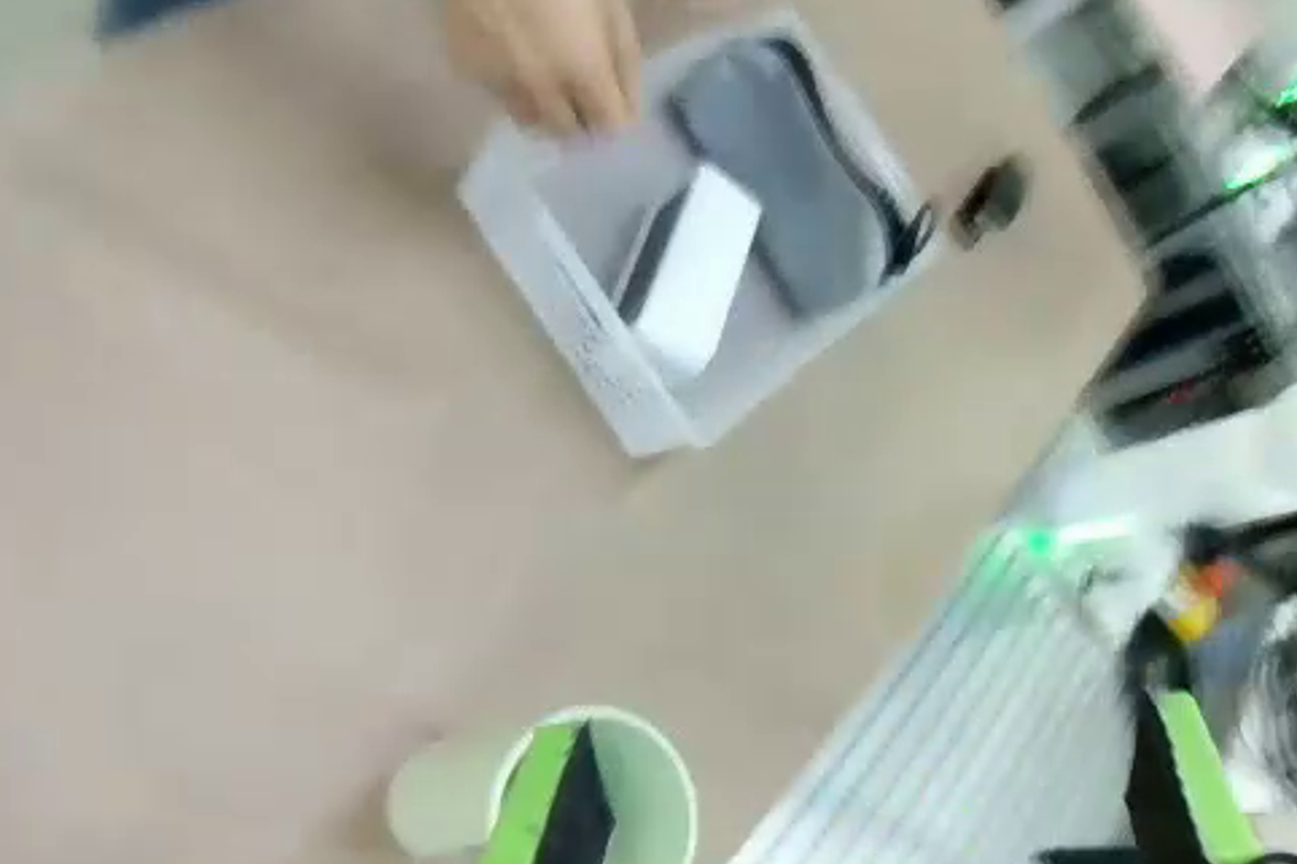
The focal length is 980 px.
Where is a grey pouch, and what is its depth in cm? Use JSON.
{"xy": [835, 235], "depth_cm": 64.1}
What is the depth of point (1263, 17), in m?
2.127
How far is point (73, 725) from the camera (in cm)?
34.2
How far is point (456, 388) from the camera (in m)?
0.516
